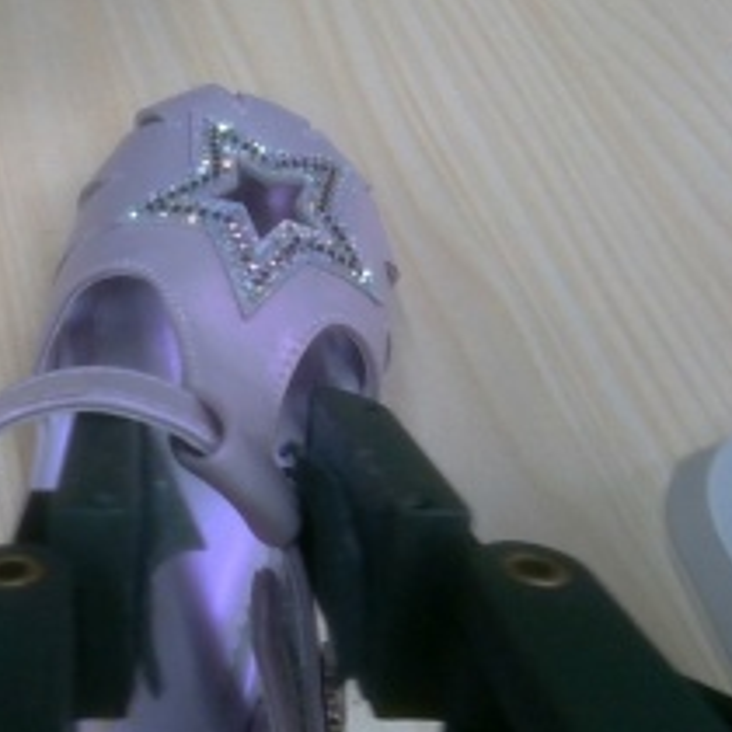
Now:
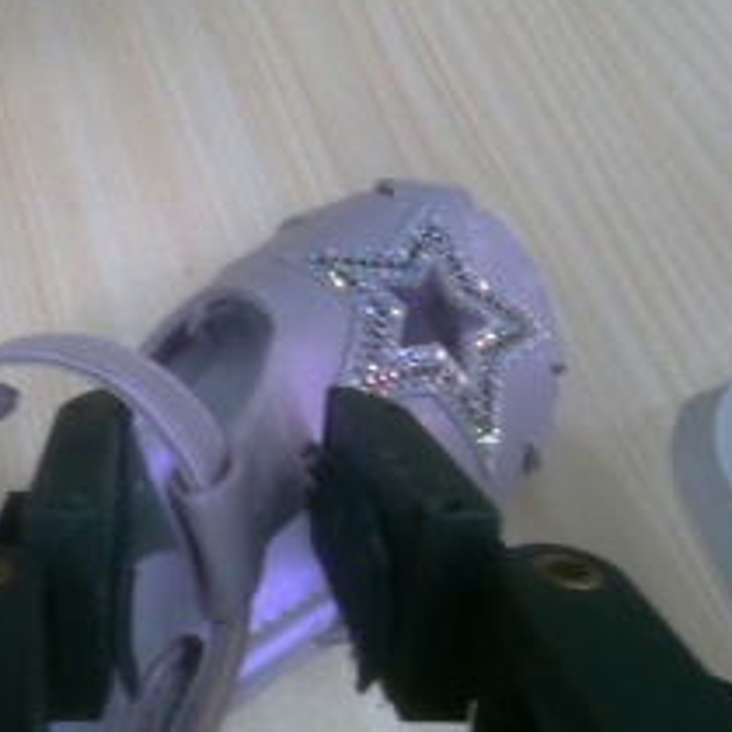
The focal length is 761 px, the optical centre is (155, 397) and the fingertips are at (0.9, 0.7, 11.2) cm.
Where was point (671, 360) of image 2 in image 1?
[665, 417]
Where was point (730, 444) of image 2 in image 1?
[723, 501]
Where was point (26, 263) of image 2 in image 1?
[1, 310]
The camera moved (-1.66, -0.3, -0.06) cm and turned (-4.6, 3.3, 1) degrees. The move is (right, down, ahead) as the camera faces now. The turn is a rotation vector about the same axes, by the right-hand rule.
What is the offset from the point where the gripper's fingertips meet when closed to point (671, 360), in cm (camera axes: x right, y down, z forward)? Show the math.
In image 1: (665, 417)
Lens distortion: small
Without the rotation = (665, 417) rotated by (4.6, -3.3, -1) degrees = (604, 348)
Parallax in x = 604 - 671 = -67 px
Pixels from centre = 604 - 155 = 449 px
Depth = (focal length × move right - pixels from centre × move ahead) / parallax = (761 × (-1.66) - 449 × (-0.06)) / (-67) = (-1263.26 - (-26.94)) / (-67) = -1236.32 / (-67) = 18.5 cm
Right of the camera = (x - centre x) × depth / focal length = (671 - 155) × 18.5 / 761 = 12.5 cm
Down from the camera = (y - centre y) × depth / focal length = (360 - 397) × 18.5 / 761 = -0.9 cm
Offset = (right, down, depth) - fingertips = (12.5, -0.9, 18.5) - (0.9, 0.7, 11.2) = (11.6, -1.6, 7.3) cm
Between the fingers? no
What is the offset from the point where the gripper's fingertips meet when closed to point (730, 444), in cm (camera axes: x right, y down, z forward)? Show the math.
In image 1: (723, 501)
Lens distortion: small
Without the rotation = (723, 501) rotated by (4.6, -3.3, -1) degrees = (655, 427)
Parallax in x = 655 - 730 = -75 px
Pixels from centre = 655 - 155 = 500 px
Depth = (focal length × move right - pixels from centre × move ahead) / parallax = (761 × (-1.66) - 500 × (-0.06)) / (-75) = (-1263.26 - (-30)) / (-75) = -1233.26 / (-75) = 16.4 cm
Right of the camera = (x - centre x) × depth / focal length = (730 - 155) × 16.4 / 761 = 12.4 cm
Down from the camera = (y - centre y) × depth / focal length = (444 - 397) × 16.4 / 761 = 1.0 cm
Offset = (right, down, depth) - fingertips = (12.4, 1.0, 16.4) - (0.9, 0.7, 11.2) = (11.5, 0.3, 5.2) cm
Between the fingers? no
